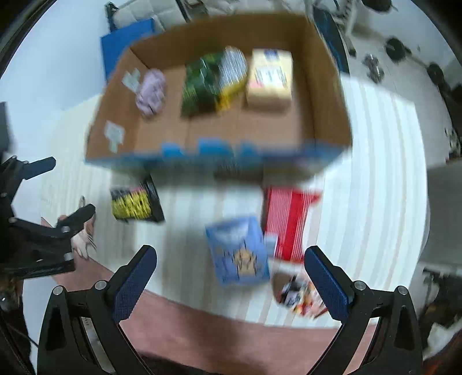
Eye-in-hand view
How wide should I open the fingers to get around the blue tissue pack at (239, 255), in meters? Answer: About 0.070 m
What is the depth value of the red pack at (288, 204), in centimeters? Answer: About 21.3 cm
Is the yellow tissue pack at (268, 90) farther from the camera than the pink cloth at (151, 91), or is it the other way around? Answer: The pink cloth
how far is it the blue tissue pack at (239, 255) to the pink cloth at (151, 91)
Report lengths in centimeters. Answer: About 29.9 cm
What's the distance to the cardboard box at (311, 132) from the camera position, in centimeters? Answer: About 22.0 cm
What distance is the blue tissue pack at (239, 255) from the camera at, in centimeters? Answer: About 21.7 cm
